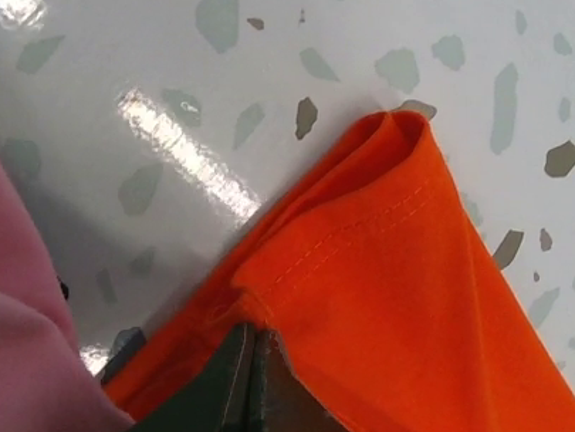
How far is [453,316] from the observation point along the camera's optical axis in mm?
201

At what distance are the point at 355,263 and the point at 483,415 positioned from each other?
88 mm

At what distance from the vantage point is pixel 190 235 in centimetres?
16.5

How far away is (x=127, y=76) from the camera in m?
0.149

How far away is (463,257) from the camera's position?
0.645ft

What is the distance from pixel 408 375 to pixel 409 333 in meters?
0.017

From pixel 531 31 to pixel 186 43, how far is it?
127 mm

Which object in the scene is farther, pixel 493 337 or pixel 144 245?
pixel 493 337

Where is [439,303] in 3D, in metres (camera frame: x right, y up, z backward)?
(0.055, -0.032, -0.198)

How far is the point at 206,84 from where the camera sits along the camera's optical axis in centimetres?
15.8

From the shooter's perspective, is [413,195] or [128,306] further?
[413,195]

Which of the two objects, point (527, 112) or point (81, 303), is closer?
point (81, 303)

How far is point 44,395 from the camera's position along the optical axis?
0.327 ft

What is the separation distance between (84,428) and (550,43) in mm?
200

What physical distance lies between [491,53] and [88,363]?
16.9cm

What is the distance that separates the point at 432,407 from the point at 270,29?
0.486ft

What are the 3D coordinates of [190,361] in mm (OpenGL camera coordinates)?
(-30, -45, -168)

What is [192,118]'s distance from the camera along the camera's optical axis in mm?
159

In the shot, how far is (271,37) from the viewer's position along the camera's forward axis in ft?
0.536

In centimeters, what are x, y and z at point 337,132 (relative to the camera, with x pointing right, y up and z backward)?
(1.6, 2.6, -17.9)

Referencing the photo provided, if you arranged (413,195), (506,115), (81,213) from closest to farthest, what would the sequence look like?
(81,213) → (413,195) → (506,115)

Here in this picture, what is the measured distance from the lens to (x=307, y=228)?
0.177 meters

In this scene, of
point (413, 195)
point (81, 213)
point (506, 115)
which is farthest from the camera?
point (506, 115)
